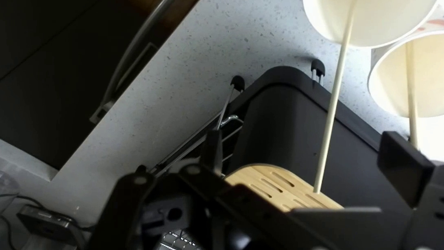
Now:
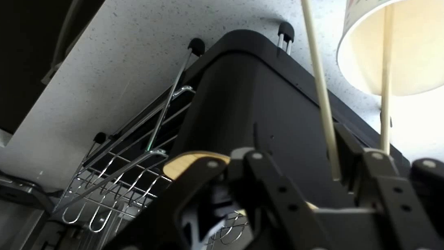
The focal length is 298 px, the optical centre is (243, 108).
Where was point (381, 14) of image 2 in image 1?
[403, 50]
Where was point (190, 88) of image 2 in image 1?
[236, 117]
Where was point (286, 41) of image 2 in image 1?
[319, 75]
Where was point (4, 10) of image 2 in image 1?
[56, 58]
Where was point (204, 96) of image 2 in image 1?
[254, 121]
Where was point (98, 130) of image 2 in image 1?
[139, 163]
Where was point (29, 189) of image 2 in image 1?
[66, 224]
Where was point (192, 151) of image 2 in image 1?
[251, 163]
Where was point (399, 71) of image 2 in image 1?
[422, 97]
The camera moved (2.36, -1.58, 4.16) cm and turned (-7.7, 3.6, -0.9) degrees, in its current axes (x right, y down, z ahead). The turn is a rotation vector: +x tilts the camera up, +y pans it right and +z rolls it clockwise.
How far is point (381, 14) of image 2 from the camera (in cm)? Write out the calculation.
Same point in image 1: (403, 50)
Lens distortion: small
Corrected for the turn = (403, 50) rotated by (7.7, -3.6, 0.9) degrees = (386, 12)
Shift in x = 386 - 381 = 5 px, too small to triangulate
Depth by eye ~ 23.6 cm
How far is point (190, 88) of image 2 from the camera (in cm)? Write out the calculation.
Same point in image 1: (236, 117)
Lens distortion: small
Corrected for the turn = (236, 117) rotated by (7.7, -3.6, 0.9) degrees = (217, 77)
Shift in x = 217 - 190 = 27 px
Pixels from centre = 217 - 243 = -26 px
Depth = (focal length * move right - pixels from centre * move ahead) / shift = (298 * 2.36 - (-26) * 4.16) / 27 = (703.28 - (-108.16)) / 27 = 811.44 / 27 = 30.1 cm
